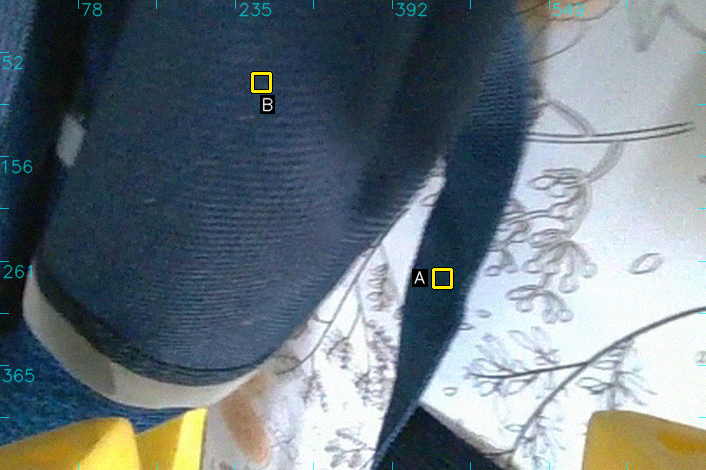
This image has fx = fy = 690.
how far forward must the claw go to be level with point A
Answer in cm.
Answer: 7.2
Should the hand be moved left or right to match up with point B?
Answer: left
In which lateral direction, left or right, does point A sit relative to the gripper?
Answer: right
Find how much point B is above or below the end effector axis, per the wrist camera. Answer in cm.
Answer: 5.0 up
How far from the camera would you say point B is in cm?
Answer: 7.5
